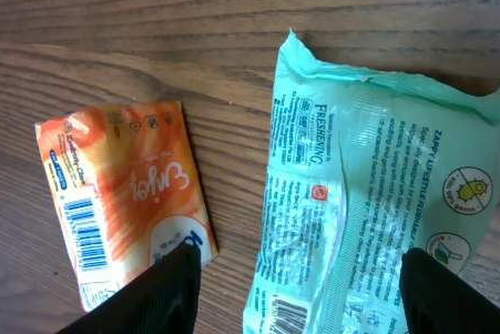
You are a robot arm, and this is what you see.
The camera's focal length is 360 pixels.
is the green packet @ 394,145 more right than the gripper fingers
Yes.

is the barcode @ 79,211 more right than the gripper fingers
No.

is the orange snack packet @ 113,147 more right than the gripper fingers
No.

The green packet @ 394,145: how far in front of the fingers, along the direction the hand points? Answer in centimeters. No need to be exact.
2 centimeters.

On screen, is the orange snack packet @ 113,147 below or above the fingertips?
Above.

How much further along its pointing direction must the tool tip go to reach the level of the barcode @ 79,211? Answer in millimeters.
30 millimeters.

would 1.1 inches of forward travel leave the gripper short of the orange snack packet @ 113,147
Yes.

